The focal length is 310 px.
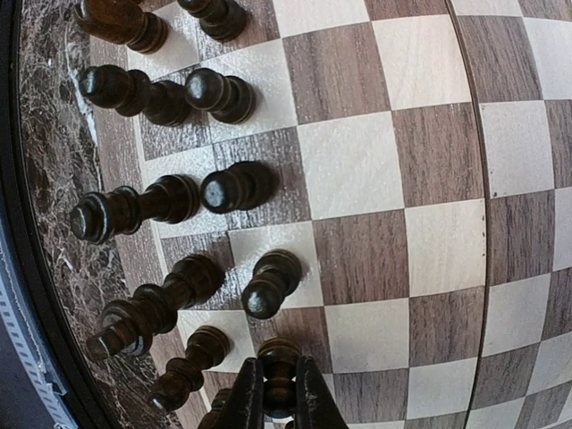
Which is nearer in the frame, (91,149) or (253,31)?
(253,31)

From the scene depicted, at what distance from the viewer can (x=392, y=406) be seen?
0.103m

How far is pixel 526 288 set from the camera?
8.3cm

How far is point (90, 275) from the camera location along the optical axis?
6.30 inches

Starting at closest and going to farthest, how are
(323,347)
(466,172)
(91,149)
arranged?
(466,172), (323,347), (91,149)

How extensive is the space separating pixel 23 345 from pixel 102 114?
0.250 meters

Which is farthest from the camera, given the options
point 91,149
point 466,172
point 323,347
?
point 91,149

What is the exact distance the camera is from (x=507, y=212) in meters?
0.082

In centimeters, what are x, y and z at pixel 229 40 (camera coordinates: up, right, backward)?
(6.0, -1.7, -9.3)

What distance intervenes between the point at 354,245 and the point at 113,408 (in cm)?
23.0

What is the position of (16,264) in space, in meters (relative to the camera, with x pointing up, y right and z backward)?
(-0.040, -0.211, -0.182)

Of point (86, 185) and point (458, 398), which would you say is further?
point (86, 185)

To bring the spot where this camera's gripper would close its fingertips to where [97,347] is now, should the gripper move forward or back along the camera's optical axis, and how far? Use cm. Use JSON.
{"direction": "back", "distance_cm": 3.3}

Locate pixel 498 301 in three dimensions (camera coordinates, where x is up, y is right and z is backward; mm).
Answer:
(-31, 79, -87)

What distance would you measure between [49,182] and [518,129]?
238 millimetres

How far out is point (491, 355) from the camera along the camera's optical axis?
3.55 inches

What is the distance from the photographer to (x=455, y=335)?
0.093 metres

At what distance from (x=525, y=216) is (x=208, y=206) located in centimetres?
10.1

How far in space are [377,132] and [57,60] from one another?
191mm

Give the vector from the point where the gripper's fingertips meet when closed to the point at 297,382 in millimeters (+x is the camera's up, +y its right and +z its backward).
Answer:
(7, 5, 20)

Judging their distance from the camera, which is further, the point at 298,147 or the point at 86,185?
the point at 86,185

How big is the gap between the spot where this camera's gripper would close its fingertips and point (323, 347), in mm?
21

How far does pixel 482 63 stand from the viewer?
0.075 meters

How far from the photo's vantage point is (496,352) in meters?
0.089

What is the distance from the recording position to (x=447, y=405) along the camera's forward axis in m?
0.098

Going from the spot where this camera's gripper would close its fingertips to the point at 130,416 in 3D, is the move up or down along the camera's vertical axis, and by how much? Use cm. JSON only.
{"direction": "down", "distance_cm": 10.2}

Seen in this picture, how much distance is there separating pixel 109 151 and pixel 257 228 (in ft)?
0.233
